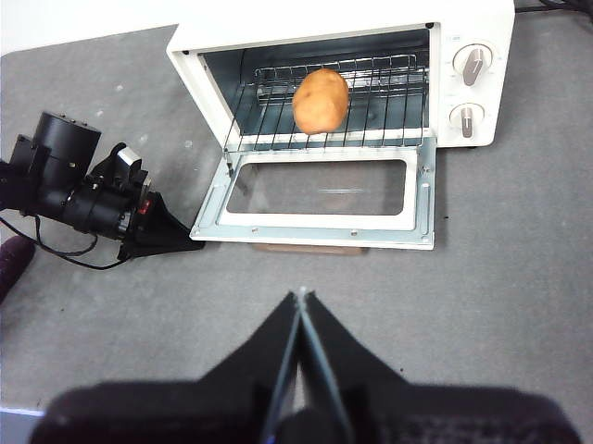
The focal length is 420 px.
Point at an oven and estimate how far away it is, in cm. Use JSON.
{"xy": [421, 65], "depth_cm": 59.2}
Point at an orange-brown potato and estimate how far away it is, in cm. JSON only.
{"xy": [320, 101], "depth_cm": 48.1}
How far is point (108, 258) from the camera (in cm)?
58.7
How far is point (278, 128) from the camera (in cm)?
58.4
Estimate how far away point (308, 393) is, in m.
0.109
